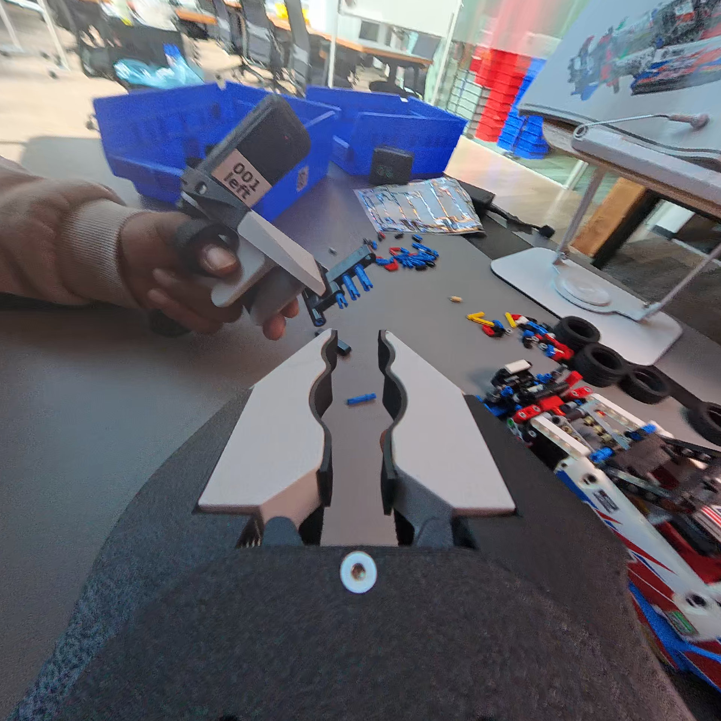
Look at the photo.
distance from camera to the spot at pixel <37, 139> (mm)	482
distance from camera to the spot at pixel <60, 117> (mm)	2393
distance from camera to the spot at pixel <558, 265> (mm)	459
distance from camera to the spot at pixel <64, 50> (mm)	3086
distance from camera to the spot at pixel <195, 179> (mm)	183
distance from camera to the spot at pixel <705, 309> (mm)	1997
